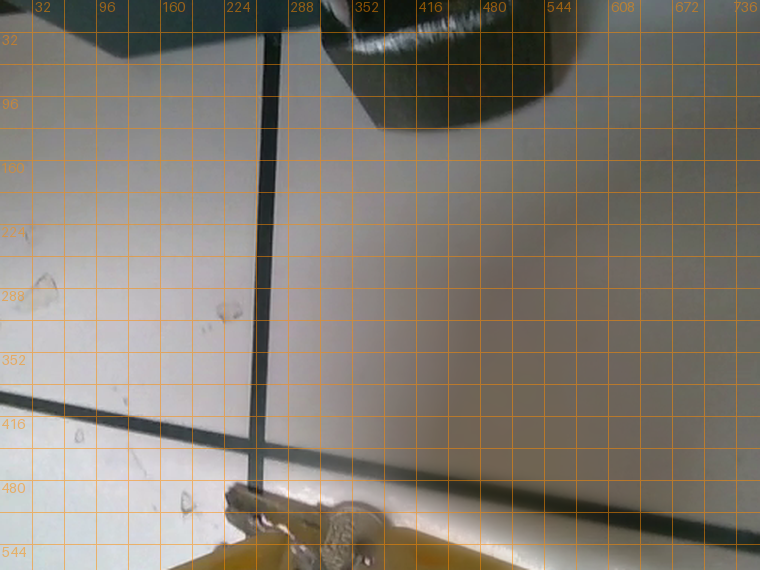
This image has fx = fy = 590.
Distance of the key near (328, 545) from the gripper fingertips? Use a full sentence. From the end effector fingertips to the key near (328, 545) it is 35 millimeters.
